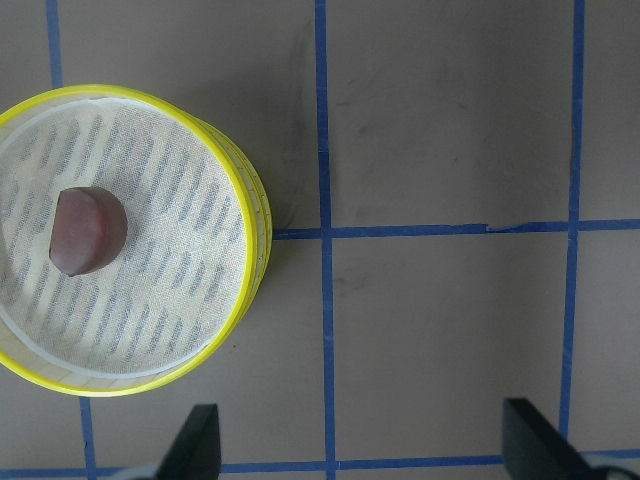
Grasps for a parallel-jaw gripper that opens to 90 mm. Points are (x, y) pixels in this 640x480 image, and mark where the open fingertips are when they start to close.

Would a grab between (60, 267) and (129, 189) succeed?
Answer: Yes

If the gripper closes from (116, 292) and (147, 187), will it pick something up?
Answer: No

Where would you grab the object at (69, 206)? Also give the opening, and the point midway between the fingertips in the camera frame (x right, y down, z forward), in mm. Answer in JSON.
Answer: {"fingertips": [[59, 180], [127, 275]], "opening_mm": 84, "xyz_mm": [-173, -6, 343]}

